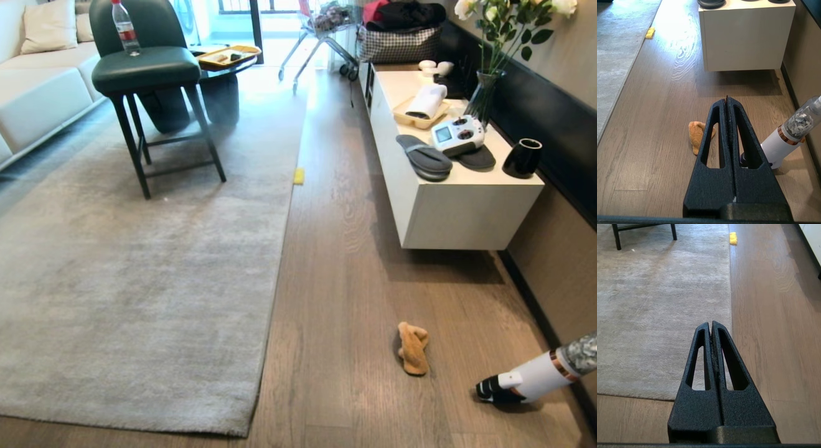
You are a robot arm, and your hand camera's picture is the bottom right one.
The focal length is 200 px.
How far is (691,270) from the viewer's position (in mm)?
1219

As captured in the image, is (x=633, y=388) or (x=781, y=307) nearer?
(x=633, y=388)

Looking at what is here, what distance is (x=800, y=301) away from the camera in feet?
3.645

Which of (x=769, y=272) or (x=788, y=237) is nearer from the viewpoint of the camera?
(x=769, y=272)

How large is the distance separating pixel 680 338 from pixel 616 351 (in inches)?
11.10

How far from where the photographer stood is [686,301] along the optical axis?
105.0cm

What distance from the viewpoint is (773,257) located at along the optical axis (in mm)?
1371

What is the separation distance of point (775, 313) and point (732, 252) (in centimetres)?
59.1

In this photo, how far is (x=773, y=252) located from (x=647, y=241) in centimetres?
88.5

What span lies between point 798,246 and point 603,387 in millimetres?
1526

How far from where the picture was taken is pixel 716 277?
118.9 cm

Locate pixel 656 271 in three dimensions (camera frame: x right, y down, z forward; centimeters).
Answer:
(-31.8, -39.1, 120.1)

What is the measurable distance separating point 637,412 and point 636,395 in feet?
0.210

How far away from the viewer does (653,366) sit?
803 mm

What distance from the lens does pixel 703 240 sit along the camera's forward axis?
57.29 inches

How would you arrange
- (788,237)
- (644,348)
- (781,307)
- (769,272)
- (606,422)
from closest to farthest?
(606,422) < (644,348) < (781,307) < (769,272) < (788,237)

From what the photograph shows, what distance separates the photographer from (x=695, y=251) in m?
1.356

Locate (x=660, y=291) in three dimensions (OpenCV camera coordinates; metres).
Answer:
(-0.265, -0.239, 1.084)

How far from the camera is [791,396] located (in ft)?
2.539

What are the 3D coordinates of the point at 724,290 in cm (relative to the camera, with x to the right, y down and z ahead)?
(8.2, -25.2, 112.4)

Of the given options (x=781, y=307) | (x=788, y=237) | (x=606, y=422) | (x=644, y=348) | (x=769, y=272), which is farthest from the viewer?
(x=788, y=237)

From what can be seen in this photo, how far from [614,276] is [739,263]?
776 mm

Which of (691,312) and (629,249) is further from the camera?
(629,249)
